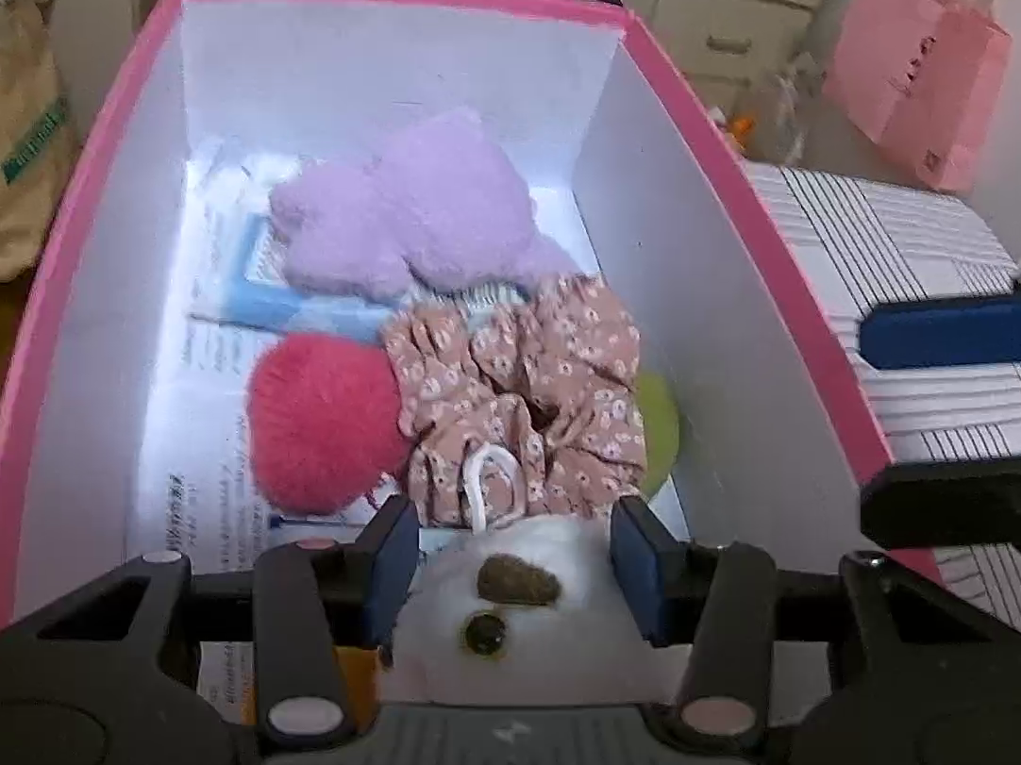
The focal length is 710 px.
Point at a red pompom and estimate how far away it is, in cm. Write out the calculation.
Position in the image: (325, 423)
Endpoints: (323, 334), (334, 513)
Apparent span = √((334 − 323)² + (513 − 334)²) = 179 px
True span ≈ 5.9 cm
Depth = focal length × true span ÷ apparent span = 710 × 5.9 ÷ 179 = 23.4 cm
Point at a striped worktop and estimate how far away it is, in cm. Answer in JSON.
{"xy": [908, 238], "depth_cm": 43.9}
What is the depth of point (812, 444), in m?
0.187
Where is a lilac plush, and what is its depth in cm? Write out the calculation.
Position in the image: (405, 210)
Endpoints: (283, 261), (527, 188)
Apparent span = √((527 − 283)² + (261 − 188)²) = 255 px
True span ≈ 10.2 cm
Depth = focal length × true span ÷ apparent span = 710 × 10.2 ÷ 255 = 28.4 cm
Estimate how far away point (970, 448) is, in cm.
32.3
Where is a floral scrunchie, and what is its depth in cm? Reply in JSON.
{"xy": [527, 399], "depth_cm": 22.8}
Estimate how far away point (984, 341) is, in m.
0.144
